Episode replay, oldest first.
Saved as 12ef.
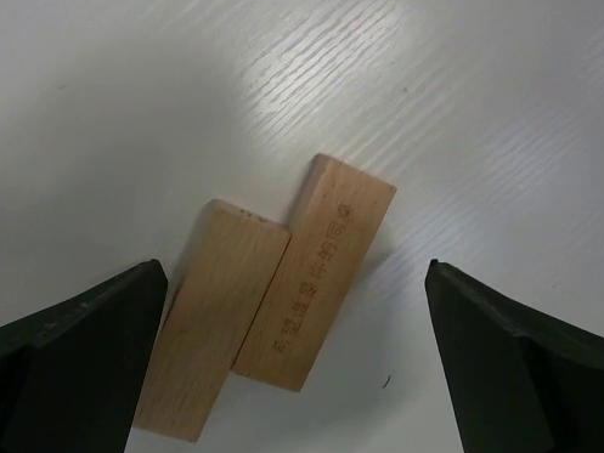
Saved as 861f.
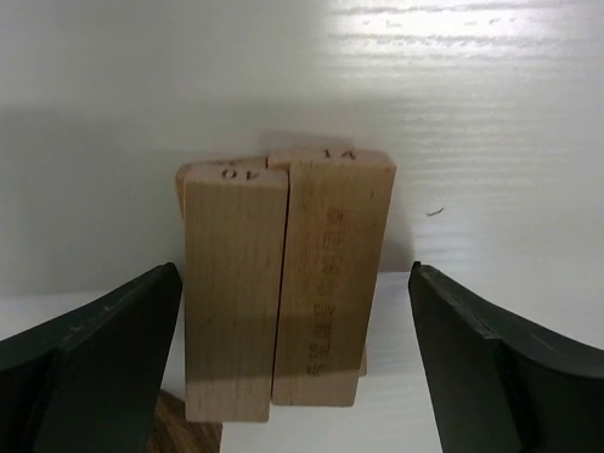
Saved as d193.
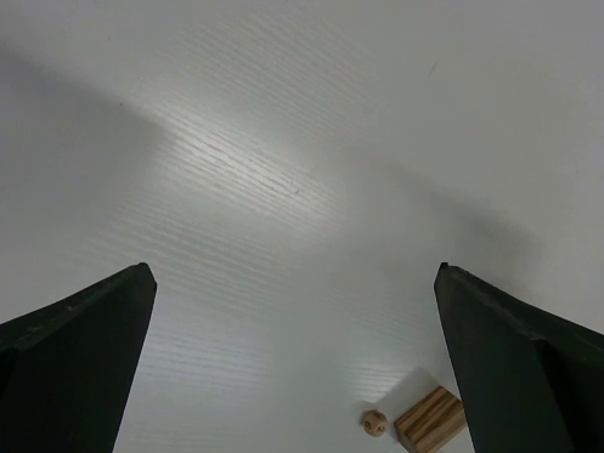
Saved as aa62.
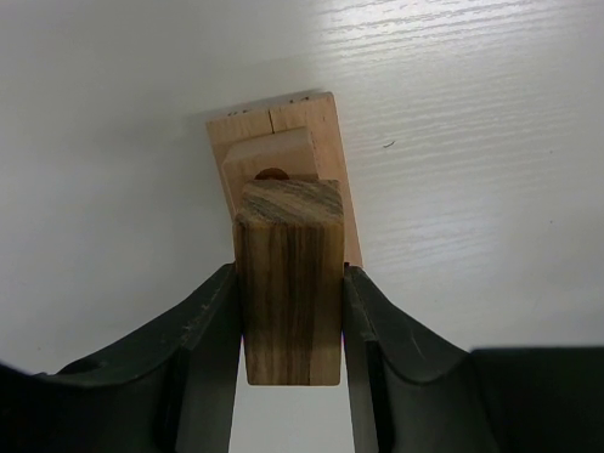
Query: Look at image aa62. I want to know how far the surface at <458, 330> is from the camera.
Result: Estimated at 25.0cm.
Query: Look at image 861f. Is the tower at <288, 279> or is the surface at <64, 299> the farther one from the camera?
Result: the surface at <64, 299>
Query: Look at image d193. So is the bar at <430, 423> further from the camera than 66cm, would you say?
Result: no
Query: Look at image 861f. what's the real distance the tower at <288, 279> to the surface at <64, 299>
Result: That's roughly 8.0cm.
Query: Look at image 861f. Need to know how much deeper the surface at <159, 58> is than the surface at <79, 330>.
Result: Approximately 3.3cm.
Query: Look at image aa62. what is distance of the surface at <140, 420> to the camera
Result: About 6.3cm.
